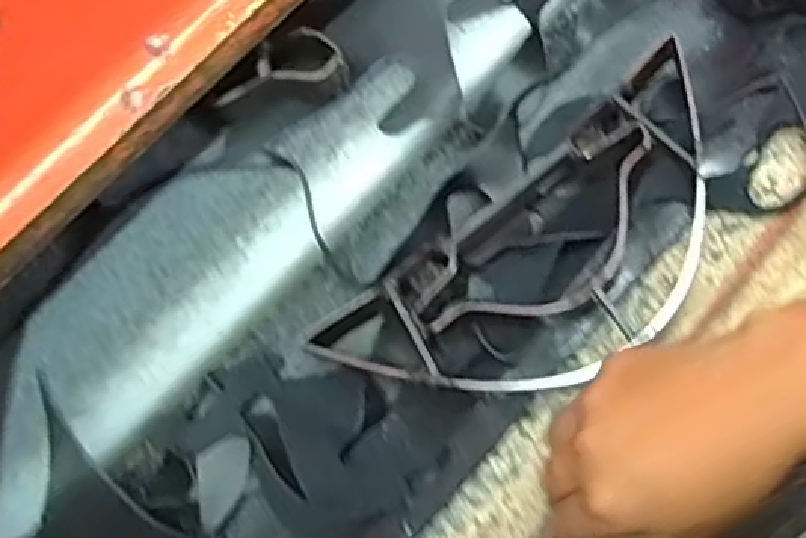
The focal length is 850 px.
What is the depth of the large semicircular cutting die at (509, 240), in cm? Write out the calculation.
Edges: (307, 351), (690, 78)
Real size ≈ 25.6 cm
Size in the image = √((690 - 307)² + (351 - 78)²) = 470 px
Depth = focal length · real size / size in the image = 850 · 25.6 / 470 = 46.3 cm
